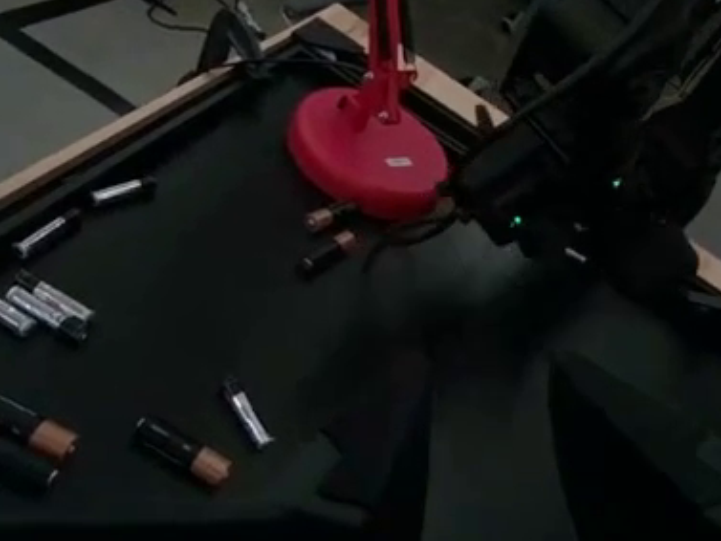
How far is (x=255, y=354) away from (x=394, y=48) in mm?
261

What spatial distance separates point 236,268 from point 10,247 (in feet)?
0.414

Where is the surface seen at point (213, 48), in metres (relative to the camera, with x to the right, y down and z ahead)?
(-0.130, -0.198, 0.569)

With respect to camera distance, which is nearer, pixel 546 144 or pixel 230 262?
pixel 546 144

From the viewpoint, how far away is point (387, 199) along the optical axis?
0.505m

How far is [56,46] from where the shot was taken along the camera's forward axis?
177.3 cm

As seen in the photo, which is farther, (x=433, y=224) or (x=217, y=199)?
(x=433, y=224)

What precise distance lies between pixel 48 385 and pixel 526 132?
11.48 inches

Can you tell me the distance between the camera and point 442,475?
0.377m

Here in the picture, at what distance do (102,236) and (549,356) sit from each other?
33.5 centimetres

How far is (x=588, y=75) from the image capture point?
0.311 metres

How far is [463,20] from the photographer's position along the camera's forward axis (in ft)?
9.871

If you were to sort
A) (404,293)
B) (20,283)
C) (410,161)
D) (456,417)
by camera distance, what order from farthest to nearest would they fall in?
(410,161) > (404,293) > (456,417) > (20,283)

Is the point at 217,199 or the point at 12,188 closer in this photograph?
the point at 12,188

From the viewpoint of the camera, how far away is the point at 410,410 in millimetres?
81

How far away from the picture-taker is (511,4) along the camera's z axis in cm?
347.9

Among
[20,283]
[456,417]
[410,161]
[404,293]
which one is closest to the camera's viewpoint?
[20,283]

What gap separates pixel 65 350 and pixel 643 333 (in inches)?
18.79

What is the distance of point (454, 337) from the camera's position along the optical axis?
0.459m

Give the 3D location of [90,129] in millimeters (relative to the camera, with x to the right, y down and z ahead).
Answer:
(-665, -353, 1614)

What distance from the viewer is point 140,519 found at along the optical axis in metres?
0.037

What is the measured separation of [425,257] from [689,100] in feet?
0.833

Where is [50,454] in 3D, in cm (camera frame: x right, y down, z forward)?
(-13.7, 8.2, 29.1)
